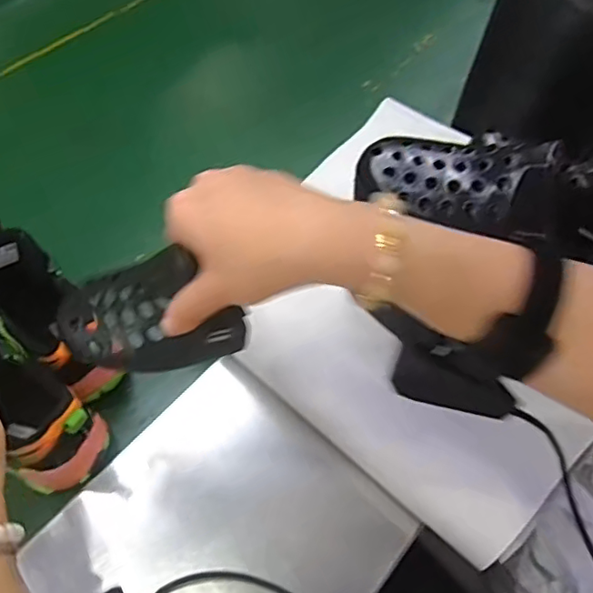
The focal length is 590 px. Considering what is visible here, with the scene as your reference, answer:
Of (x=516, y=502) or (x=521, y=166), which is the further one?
(x=516, y=502)

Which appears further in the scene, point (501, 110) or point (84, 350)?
point (501, 110)

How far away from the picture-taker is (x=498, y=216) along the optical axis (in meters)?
0.41

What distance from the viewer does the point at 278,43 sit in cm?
106.0

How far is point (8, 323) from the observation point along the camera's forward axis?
1.650 ft

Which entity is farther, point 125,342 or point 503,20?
point 503,20

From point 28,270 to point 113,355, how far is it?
192 mm

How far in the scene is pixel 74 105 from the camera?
106.7 centimetres

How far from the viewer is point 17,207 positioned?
3.450 feet

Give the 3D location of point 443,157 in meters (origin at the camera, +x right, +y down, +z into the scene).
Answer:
(0.105, -0.100, 0.431)

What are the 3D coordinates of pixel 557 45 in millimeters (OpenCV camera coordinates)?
(239, -232, 556)

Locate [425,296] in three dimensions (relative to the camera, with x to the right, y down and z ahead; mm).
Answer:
(60, 0, 279)

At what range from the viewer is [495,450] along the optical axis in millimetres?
474

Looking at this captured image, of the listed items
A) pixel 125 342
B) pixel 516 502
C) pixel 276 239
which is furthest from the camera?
pixel 516 502

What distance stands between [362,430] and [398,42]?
0.73m

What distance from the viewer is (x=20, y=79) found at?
1009mm

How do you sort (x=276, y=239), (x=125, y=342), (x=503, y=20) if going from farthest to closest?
1. (x=503, y=20)
2. (x=125, y=342)
3. (x=276, y=239)

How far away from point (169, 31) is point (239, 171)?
0.88 meters

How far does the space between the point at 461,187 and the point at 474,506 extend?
0.25 metres

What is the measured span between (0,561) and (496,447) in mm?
359

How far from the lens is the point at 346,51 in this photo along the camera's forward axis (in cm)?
102.4

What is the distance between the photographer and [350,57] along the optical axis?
102.3 centimetres

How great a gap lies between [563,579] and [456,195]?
1.413ft
